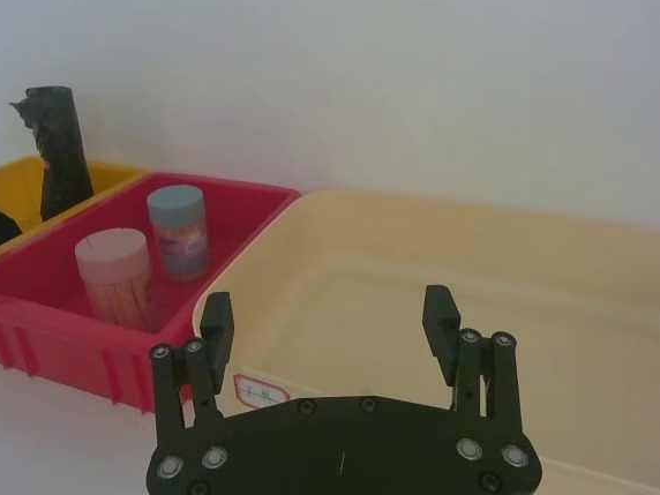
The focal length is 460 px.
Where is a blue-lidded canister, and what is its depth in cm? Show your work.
Pixel: (175, 205)
Edges: (173, 185), (187, 279)
Apparent span = √((187 - 173)² + (279 - 185)²) = 95 px
Actual span ≈ 8.7 cm
Distance = focal length × actual span / apparent span = 460 × 8.7 / 95 = 42.1 cm
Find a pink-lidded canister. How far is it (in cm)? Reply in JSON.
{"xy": [114, 267], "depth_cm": 31.3}
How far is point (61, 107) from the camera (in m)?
0.435
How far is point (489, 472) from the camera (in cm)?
10.1
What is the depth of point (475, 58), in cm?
36.0
